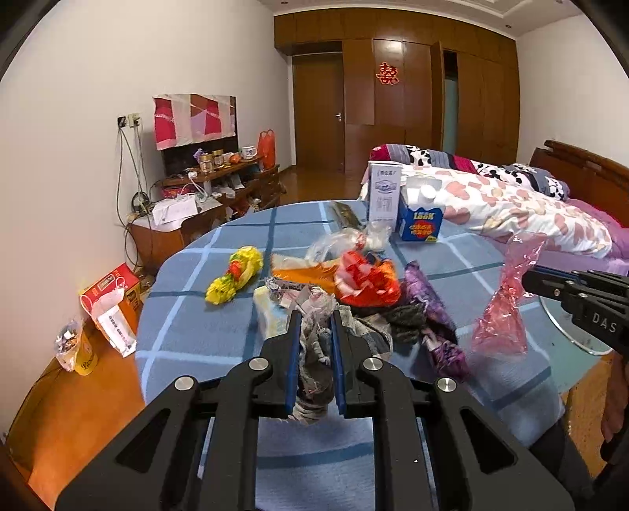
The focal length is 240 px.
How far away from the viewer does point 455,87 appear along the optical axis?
92.78 inches

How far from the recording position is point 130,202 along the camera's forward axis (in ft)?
3.757

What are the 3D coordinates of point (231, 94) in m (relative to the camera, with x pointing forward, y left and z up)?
(1.966, 0.854, 1.680)

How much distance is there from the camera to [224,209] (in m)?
1.449

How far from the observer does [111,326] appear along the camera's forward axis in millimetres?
741

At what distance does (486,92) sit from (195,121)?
11.949 ft

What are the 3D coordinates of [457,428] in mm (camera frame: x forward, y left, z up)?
(45, -38, -46)

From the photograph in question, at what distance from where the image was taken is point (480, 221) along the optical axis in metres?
0.745

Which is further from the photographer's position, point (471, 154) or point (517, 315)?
point (471, 154)

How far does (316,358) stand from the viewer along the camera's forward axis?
0.104 m

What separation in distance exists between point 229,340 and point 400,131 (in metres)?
3.425

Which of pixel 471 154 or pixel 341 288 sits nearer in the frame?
pixel 341 288

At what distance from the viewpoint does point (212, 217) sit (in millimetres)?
1330

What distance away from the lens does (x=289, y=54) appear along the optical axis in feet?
9.665

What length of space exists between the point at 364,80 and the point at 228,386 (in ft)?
11.758

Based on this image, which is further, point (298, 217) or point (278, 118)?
point (278, 118)

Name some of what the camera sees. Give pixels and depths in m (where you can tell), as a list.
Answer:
- round blue checked table (189,315): 0.258 m
- crumpled checked rag (315,354): 0.104 m
- trash bin (75,350)

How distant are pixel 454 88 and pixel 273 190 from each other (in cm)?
294.0
